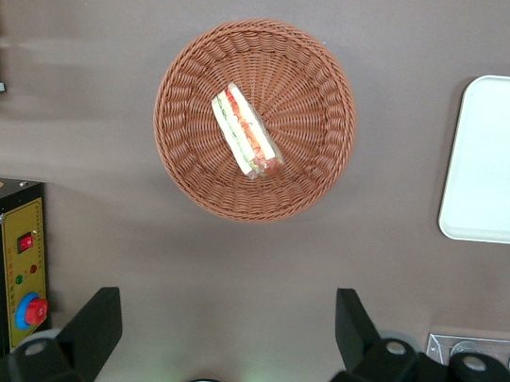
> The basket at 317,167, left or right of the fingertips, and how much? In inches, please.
4.2 to the right
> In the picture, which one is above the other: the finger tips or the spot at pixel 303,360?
The finger tips.
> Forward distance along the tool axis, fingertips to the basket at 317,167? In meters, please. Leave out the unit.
0.411
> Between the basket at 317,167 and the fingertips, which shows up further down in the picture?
The fingertips.
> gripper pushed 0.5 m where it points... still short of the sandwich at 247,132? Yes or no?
No.
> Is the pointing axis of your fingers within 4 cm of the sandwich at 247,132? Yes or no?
No.
